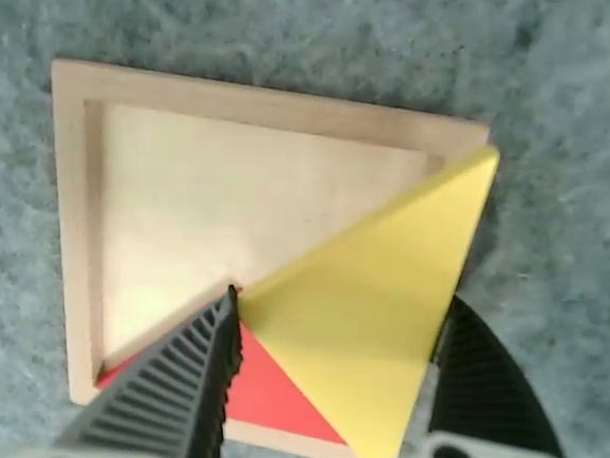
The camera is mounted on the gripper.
Relative to the camera, the spot at <239, 427> sits at a depth of 0.177 meters.
As far as I can tell, the spot at <144, 126> is 0.149 meters from the camera.
The photo places the wooden tray near <74, 247> at a depth of 0.160 meters.
